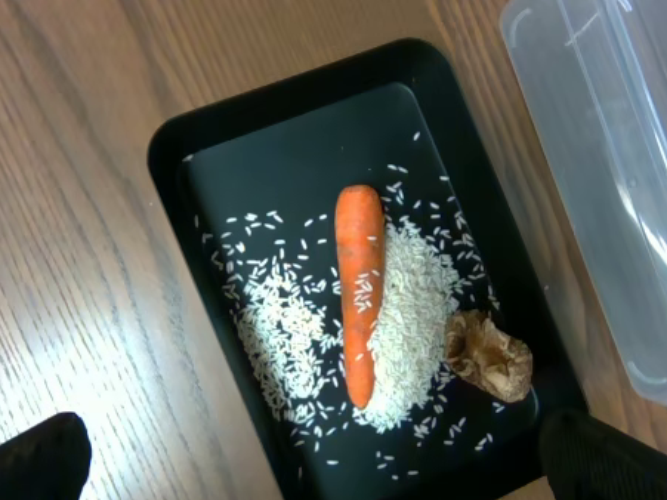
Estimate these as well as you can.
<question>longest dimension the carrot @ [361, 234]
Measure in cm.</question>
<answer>Approx. 13.8 cm</answer>
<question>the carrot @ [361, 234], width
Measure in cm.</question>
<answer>Approx. 2.4 cm</answer>
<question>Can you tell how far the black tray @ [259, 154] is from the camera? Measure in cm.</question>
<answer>Approx. 30.9 cm</answer>
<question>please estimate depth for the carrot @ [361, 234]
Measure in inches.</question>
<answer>Approx. 11.4 in</answer>
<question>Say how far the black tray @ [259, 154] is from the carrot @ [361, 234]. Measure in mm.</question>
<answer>Approx. 85 mm</answer>
